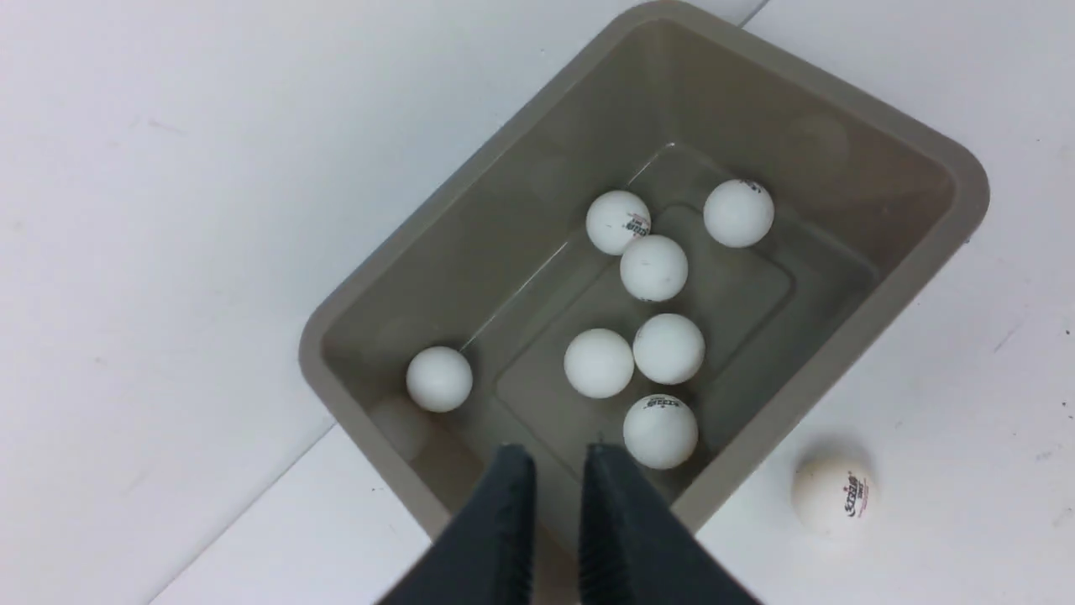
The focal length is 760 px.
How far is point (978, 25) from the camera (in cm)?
47.4
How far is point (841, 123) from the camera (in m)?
0.382
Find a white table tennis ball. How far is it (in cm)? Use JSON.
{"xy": [736, 213], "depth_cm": 43.0}
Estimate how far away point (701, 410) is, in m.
0.424
